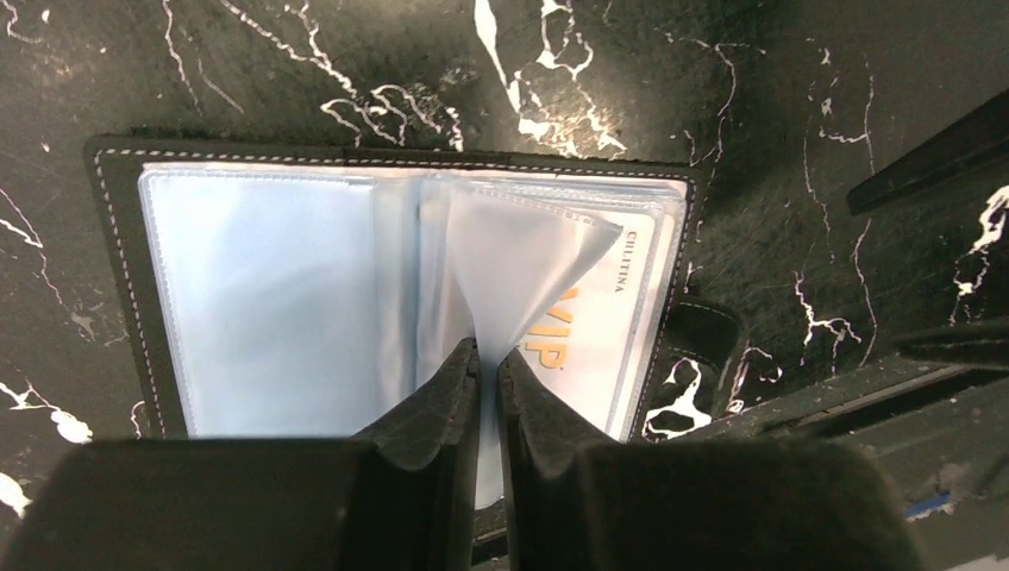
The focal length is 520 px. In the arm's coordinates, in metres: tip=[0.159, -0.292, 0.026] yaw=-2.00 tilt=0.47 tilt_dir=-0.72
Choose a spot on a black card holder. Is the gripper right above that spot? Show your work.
Black card holder: pixel (116, 250)
Where the gripper would land: (481, 330)
Gap right in the image ~ -0.098 m
Gap up in the image ~ 0.031 m
Image right, in the arm's axes = (cos(yaw), sin(yaw)) = (cos(-2.00), sin(-2.00)) = (-0.416, -0.909)
Image up, in the arm's axes = (-sin(yaw), cos(yaw)) = (0.909, -0.416)
Move = gap right * image right + gap up * image up = -0.098 * (-0.416, -0.909) + 0.031 * (0.909, -0.416) = (0.069, 0.076) m
New position = tip + move = (0.159, -0.292) + (0.069, 0.076) = (0.228, -0.216) m
Distance to move = sqrt(0.069**2 + 0.076**2) = 0.103 m
Lined up (within 0.02 m)? 0.103 >= 0.02, so no
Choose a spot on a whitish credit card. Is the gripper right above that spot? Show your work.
Whitish credit card: pixel (599, 324)
Where the gripper would land: (481, 330)
Gap right in the image ~ 0.036 m
Gap up in the image ~ 0.001 m
Image right, in the arm's axes = (cos(yaw), sin(yaw)) = (cos(-2.00), sin(-2.00)) = (-0.416, -0.909)
Image up, in the arm's axes = (-sin(yaw), cos(yaw)) = (0.909, -0.416)
Move = gap right * image right + gap up * image up = 0.036 * (-0.416, -0.909) + 0.001 * (0.909, -0.416) = (-0.014, -0.033) m
New position = tip + move = (0.159, -0.292) + (-0.014, -0.033) = (0.145, -0.325) m
Distance to move = sqrt((-0.014)**2 + (-0.033)**2) = 0.036 m
Lined up (within 0.02 m)? 0.036 >= 0.02, so no
